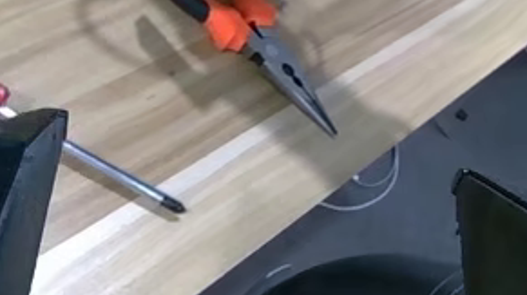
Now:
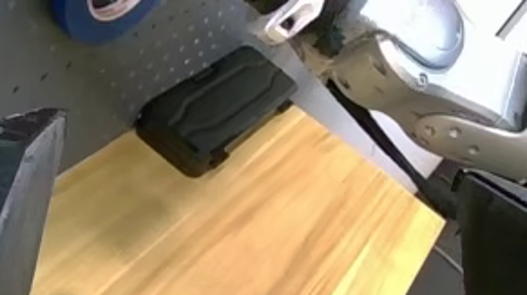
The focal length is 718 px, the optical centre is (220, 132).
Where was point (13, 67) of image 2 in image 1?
out of view
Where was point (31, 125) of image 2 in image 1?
on the gripper
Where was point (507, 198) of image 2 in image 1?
on the gripper
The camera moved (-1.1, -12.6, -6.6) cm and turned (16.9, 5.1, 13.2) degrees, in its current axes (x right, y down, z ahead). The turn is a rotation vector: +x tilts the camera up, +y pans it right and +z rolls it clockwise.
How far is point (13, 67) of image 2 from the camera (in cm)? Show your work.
Match in image 1: out of view, so can't triangulate
Depth by eye: about 40.7 cm
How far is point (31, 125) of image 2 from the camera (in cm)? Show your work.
Match in image 1: it moves with the camera, so can't triangulate
Depth by eye: about 11.2 cm
